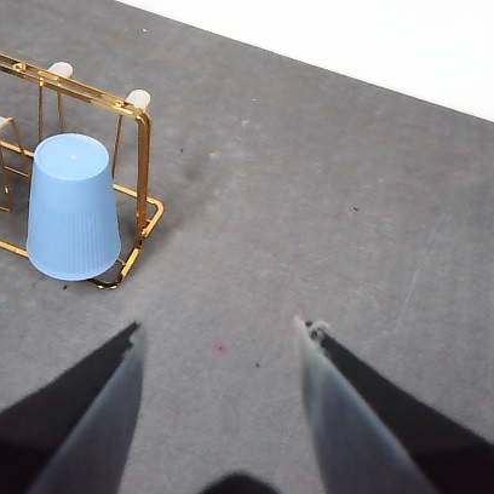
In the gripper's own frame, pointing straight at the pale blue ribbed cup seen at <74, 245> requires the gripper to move down.
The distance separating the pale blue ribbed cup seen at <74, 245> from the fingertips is 344 mm.
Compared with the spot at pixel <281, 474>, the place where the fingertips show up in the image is higher.
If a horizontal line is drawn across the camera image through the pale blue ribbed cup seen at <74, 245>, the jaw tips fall below it.
